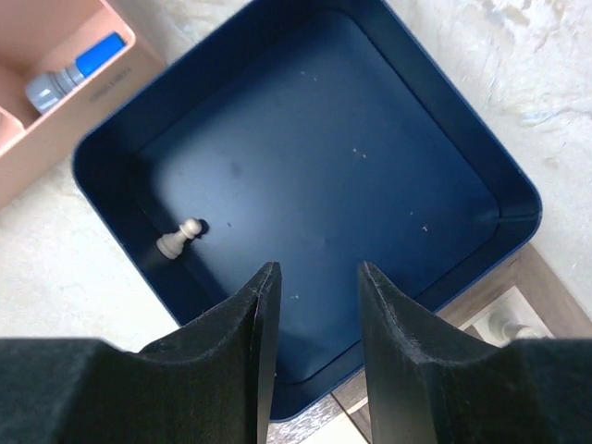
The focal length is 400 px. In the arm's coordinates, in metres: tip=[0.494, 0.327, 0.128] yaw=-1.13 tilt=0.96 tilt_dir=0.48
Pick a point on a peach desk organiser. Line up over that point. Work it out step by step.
Peach desk organiser: at (0, 41)
Spot straight below the gripper: (330, 263)
Gap right in the image ≈ -0.189 m
Gap up in the image ≈ 0.128 m
Image right, in the arm's axes = (cos(yaw), sin(yaw)) = (cos(-1.13), sin(-1.13)) = (0.427, -0.904)
Image up, in the arm's axes = (-sin(yaw), cos(yaw)) = (0.904, 0.427)
Move = gap right · image right + gap up · image up = -0.189 · (0.427, -0.904) + 0.128 · (0.904, 0.427) = (0.035, 0.226) m
Goal = tip + move = (0.494, 0.327) + (0.035, 0.226) = (0.529, 0.553) m
Distance to move = √(0.035² + 0.226²) = 0.229 m
Lined up before the move (within 0.02 m)? 0.229 ≥ 0.02, so no
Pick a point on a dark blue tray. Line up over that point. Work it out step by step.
Dark blue tray: at (302, 138)
Spot straight below the gripper: (330, 263)
Gap right in the image ≈ -0.017 m
Gap up in the image ≈ 0.080 m
Image right, in the arm's axes = (cos(yaw), sin(yaw)) = (cos(-1.13), sin(-1.13)) = (0.427, -0.904)
Image up, in the arm's axes = (-sin(yaw), cos(yaw)) = (0.904, 0.427)
Move = gap right · image right + gap up · image up = -0.017 · (0.427, -0.904) + 0.080 · (0.904, 0.427) = (0.065, 0.050) m
Goal = tip + move = (0.494, 0.327) + (0.065, 0.050) = (0.559, 0.377) m
Distance to move = √(0.065² + 0.050²) = 0.082 m
Lined up before the move (within 0.02 m)? 0.082 ≥ 0.02, so no
